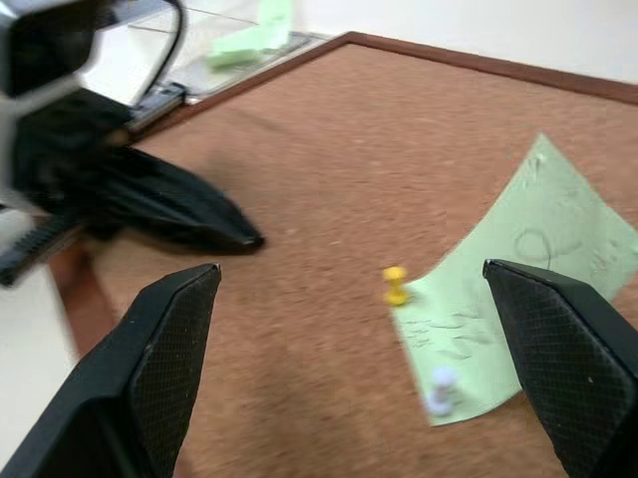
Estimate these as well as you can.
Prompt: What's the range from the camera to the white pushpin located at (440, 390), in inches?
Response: approx. 4.4 in

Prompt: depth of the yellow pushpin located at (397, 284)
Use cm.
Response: approx. 13.3 cm

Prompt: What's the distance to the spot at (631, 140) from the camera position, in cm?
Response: approx. 17.8 cm

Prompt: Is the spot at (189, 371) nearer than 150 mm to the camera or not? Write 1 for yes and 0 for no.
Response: 1

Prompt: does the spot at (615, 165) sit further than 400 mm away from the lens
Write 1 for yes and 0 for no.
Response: 0

